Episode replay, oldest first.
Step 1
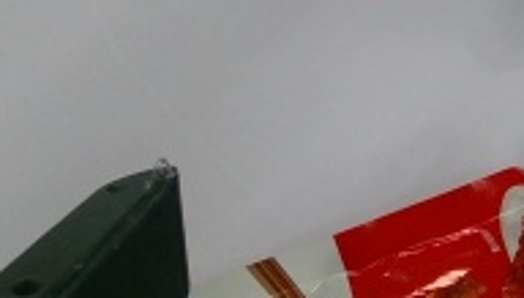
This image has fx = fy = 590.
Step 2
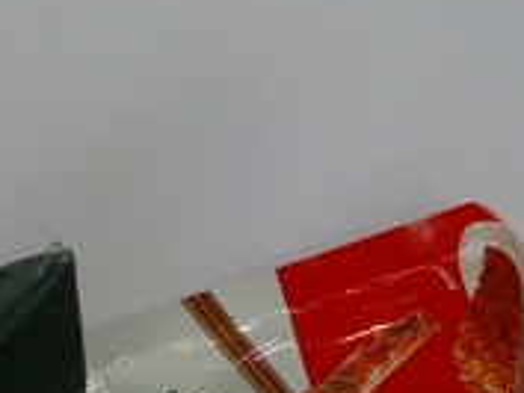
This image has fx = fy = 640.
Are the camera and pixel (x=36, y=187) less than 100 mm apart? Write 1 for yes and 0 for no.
0
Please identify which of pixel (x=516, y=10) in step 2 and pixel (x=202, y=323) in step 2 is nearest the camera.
Pixel (x=202, y=323) in step 2.
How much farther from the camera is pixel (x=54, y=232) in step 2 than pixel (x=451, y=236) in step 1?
38 mm.
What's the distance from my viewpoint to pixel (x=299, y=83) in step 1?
Around 195 mm.
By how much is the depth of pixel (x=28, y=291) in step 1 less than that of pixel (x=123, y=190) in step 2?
117 mm.
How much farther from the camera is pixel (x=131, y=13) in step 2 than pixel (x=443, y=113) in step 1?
45 mm.
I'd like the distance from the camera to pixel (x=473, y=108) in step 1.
Around 178 mm.
